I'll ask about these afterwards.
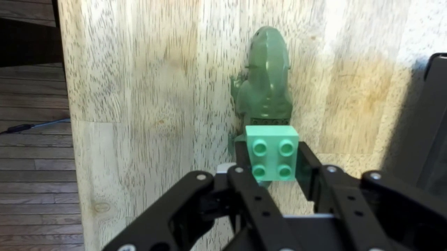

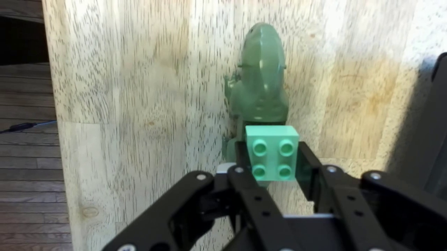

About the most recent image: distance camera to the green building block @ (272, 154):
15.9 centimeters
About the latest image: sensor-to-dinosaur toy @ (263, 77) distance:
16.9 centimeters
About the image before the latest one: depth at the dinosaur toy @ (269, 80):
18.3 centimeters
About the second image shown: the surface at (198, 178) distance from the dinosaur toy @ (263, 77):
8.5 centimeters
